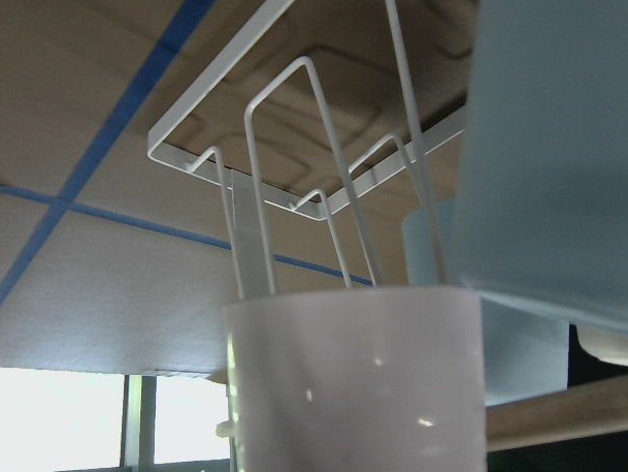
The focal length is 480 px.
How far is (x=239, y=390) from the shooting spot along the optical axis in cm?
11.7

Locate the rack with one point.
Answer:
(250, 242)

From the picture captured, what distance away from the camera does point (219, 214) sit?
336 mm

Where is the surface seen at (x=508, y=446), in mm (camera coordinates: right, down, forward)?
(61, 66, 148)

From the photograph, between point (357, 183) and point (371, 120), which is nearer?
point (371, 120)

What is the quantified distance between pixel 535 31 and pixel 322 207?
0.253 meters

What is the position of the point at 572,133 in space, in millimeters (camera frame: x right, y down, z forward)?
(43, -17, 79)

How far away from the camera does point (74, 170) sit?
0.276m

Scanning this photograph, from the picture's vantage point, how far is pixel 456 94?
0.255 m

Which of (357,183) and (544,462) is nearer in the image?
(357,183)

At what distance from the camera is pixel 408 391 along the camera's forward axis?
3.93 inches

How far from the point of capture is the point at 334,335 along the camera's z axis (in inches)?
4.00

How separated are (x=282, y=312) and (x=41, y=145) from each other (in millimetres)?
211

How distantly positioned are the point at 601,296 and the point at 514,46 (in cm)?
4.7

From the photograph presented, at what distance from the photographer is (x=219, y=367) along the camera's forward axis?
2.300ft

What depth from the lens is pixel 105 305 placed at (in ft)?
1.477

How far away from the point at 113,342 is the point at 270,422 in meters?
0.500

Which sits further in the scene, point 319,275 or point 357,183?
point 319,275
